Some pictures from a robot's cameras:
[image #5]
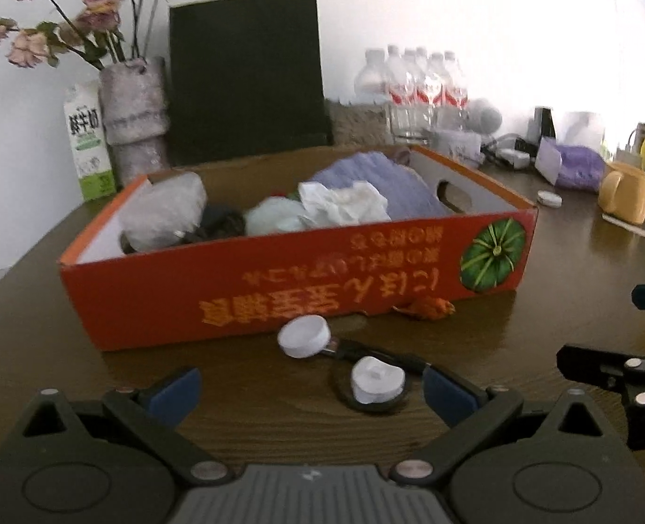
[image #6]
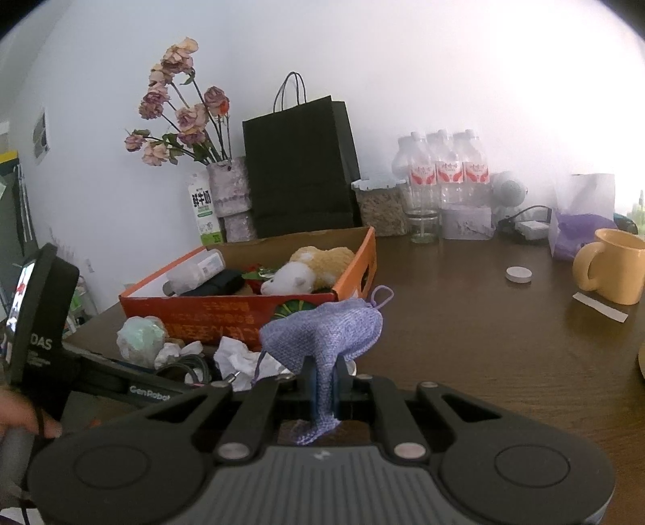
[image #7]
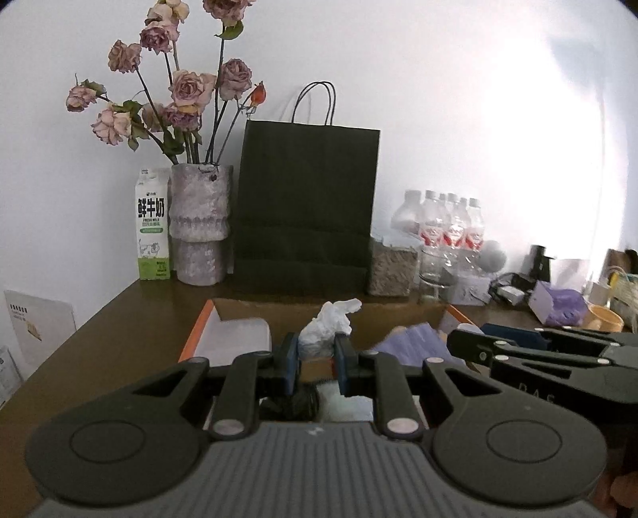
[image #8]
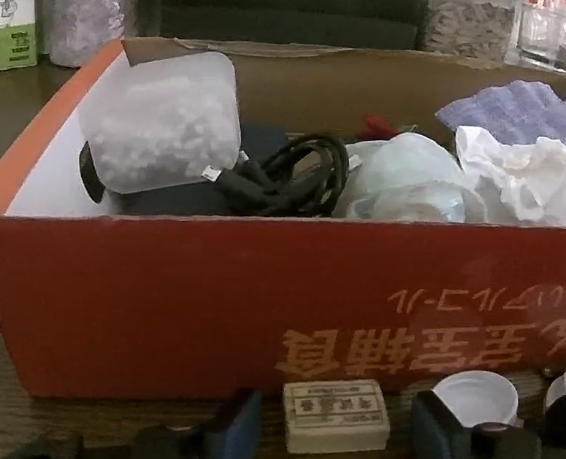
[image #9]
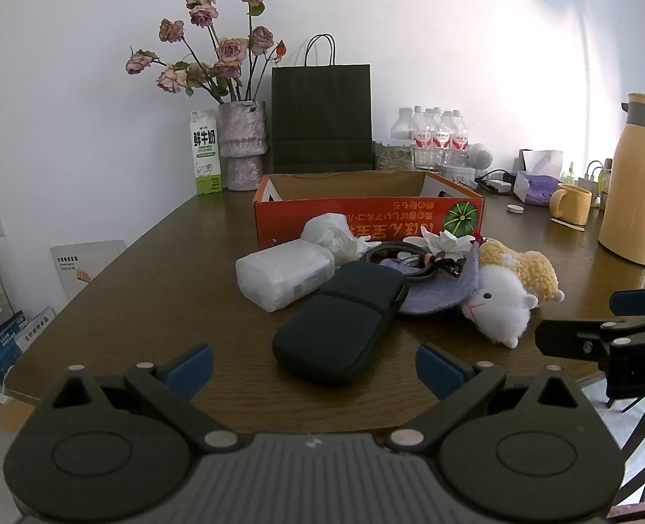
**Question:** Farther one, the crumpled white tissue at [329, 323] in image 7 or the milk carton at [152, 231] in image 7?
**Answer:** The milk carton is the farther one.

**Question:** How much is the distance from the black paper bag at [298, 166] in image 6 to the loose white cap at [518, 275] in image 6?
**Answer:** roughly 50 cm

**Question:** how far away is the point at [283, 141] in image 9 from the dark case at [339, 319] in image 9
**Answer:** 64 cm or so.

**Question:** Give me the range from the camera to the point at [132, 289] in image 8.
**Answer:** Roughly 14 cm from the viewpoint.

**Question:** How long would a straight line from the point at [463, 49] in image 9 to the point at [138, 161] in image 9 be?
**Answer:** ~109 cm

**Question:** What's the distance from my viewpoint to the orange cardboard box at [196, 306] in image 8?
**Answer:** Maybe 15 cm.

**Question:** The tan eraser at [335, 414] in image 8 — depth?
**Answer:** 16 cm, roughly.

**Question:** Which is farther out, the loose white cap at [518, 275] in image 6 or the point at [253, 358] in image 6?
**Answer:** The loose white cap at [518, 275] in image 6 is more distant.

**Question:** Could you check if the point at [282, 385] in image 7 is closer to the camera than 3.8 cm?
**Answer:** No

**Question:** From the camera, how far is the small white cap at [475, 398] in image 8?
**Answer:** Its depth is about 16 cm.

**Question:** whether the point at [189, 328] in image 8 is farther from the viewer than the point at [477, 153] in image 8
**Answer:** No

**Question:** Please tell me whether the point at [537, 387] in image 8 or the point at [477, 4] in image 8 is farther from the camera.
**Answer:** The point at [477, 4] in image 8 is the farther one.

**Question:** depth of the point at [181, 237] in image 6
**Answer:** The depth is 101 cm.

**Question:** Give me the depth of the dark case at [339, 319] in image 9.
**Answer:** 25 cm.

